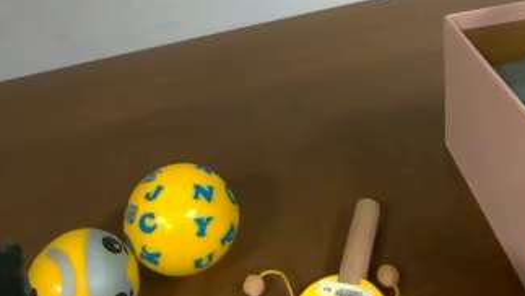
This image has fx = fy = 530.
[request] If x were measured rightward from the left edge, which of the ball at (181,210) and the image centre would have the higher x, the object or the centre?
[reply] the centre
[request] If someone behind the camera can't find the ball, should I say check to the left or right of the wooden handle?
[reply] left
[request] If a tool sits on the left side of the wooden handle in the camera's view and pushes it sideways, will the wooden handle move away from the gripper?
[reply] yes
